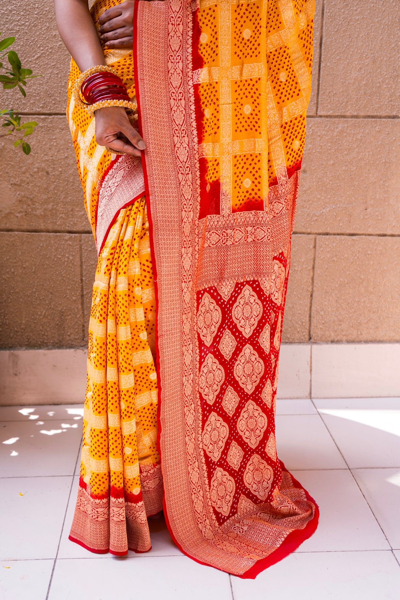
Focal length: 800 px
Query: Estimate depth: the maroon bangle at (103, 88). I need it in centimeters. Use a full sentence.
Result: Looking through the camera, the maroon bangle at (103, 88) is about 130.6 centimeters away.
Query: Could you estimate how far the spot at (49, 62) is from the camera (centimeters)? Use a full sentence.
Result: In camera coordinates, the spot at (49, 62) has a depth of 186.8 centimeters.
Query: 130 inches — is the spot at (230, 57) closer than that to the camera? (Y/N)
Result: Y
